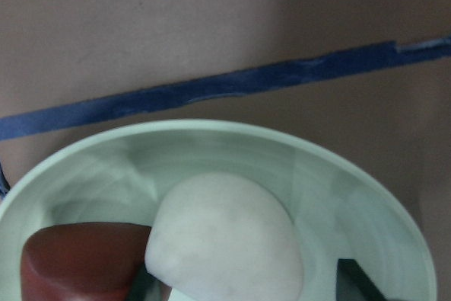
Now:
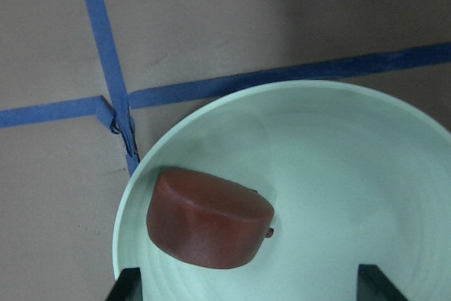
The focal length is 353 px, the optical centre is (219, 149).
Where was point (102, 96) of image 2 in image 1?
out of view
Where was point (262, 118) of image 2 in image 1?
[145, 153]
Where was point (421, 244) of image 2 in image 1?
hidden
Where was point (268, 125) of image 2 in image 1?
[156, 159]
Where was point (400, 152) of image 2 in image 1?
[322, 188]
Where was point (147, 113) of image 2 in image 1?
[10, 146]
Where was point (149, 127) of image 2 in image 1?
[17, 162]
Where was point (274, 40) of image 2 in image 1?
[151, 49]
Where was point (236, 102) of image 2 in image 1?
[93, 147]
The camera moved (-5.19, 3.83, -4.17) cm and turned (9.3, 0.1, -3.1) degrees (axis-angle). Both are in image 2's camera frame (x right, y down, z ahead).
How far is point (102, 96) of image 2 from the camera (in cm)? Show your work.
Match in image 1: out of view, so can't triangulate
Depth ~ 19.2 cm
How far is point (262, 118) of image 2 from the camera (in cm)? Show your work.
Match in image 1: (145, 153)
Lens distortion: small
With the camera's turn undone = (145, 153) rotated by (-9.3, -0.1, 3.1) degrees = (142, 207)
Disparity in x = 142 - 262 = -120 px
Pixels from centre = 142 - 219 = -77 px
Depth = (focal length * move right - pixels from centre * move ahead) / disparity = (353 * (-5.19) - (-77) * (-4.17)) / (-120) = (-1832.07 - 321.09) / (-120) = -2153.16 / (-120) = 17.9 cm
